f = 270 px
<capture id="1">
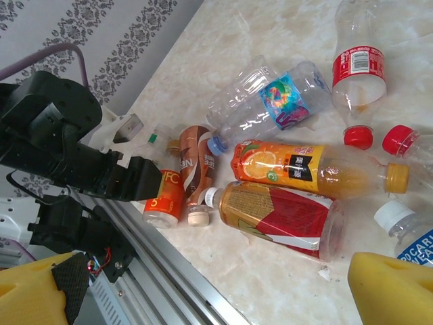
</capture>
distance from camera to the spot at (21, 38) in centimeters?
59.7 cm
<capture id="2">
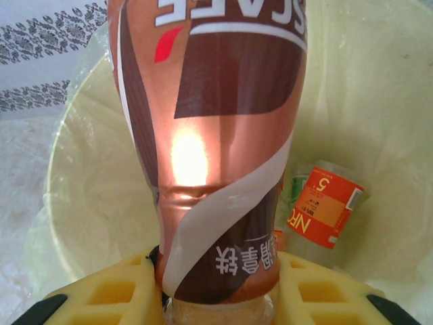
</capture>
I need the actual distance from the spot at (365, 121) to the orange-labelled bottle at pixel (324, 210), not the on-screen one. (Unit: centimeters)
9.9 cm
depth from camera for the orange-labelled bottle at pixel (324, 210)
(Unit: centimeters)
28.0 cm
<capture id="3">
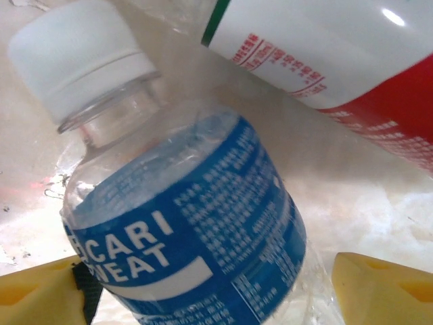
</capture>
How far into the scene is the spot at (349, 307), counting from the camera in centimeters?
8.3 cm
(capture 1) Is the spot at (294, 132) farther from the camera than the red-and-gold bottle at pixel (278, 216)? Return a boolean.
true
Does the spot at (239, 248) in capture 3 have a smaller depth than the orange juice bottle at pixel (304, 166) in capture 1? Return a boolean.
true
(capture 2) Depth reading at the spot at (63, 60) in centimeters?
50.7 cm
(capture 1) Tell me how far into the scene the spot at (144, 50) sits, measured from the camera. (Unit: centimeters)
78.4 cm
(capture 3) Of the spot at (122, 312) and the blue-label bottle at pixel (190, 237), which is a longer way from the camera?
the spot at (122, 312)
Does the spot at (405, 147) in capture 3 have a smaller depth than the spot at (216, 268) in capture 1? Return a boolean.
true
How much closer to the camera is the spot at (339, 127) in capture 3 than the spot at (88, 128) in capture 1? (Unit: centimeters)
15.7 cm
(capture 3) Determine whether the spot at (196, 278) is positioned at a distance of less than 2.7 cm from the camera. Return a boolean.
false
